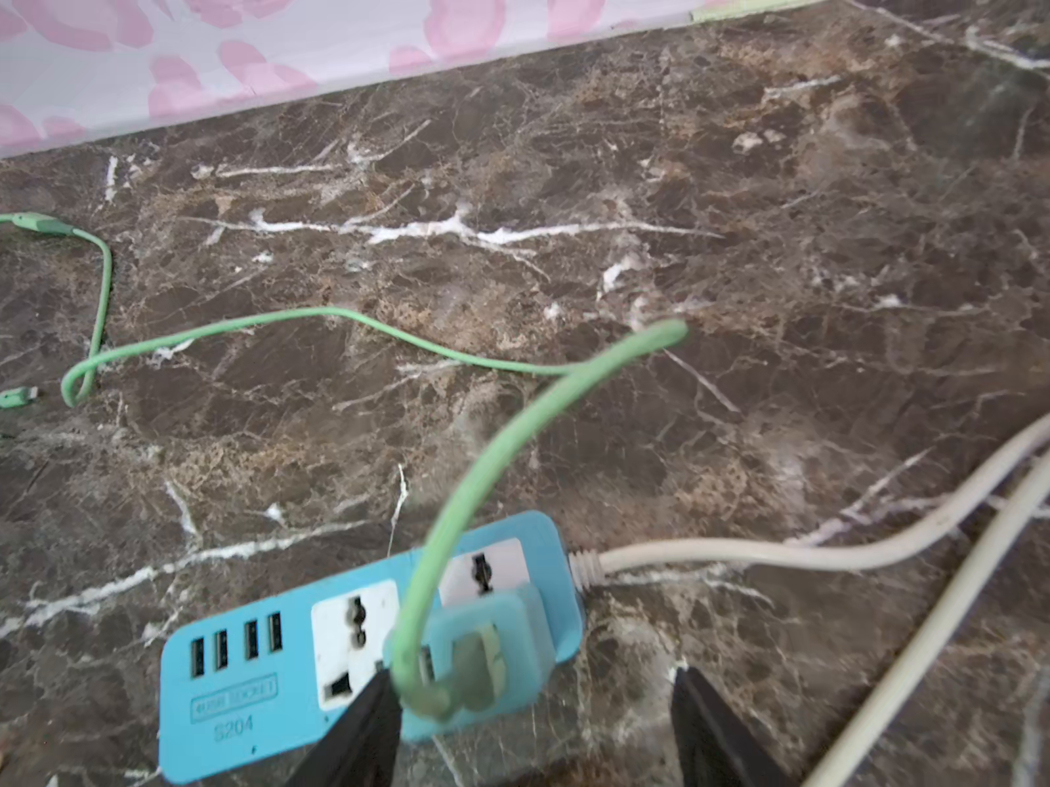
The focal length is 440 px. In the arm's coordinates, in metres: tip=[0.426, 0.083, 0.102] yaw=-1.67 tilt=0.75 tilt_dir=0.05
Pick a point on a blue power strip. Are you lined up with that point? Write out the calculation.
Blue power strip: at (241, 681)
Spot straight below the gripper: (558, 600)
Error right in the image ≈ -0.118 m
Error up in the image ≈ -0.030 m
Image right, in the arm's axes = (cos(yaw), sin(yaw)) = (cos(-1.67), sin(-1.67)) = (-0.099, -0.995)
Image up, in the arm's axes = (-sin(yaw), cos(yaw)) = (0.995, -0.099)
Move = error right × image right + error up × image up = -0.118 × (-0.099, -0.995) + (-0.030) × (0.995, -0.099) = (-0.018, 0.120) m
New position = tip + move = (0.426, 0.083) + (-0.018, 0.120) = (0.408, 0.203) m
Length of the move = √((-0.018)² + 0.120²) = 0.121 m
Lined up (within 0.02 m)? 0.121 ≥ 0.02, so no
